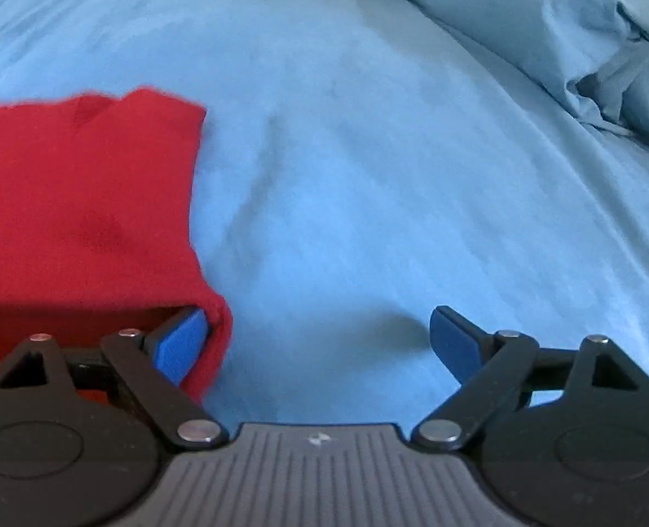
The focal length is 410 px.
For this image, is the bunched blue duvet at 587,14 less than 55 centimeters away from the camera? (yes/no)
yes
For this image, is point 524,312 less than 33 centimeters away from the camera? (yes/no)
yes
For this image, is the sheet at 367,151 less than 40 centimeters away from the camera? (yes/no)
yes
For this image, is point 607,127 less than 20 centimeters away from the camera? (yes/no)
no
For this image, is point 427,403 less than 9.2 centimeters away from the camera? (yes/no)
no
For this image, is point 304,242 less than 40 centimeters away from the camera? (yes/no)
yes
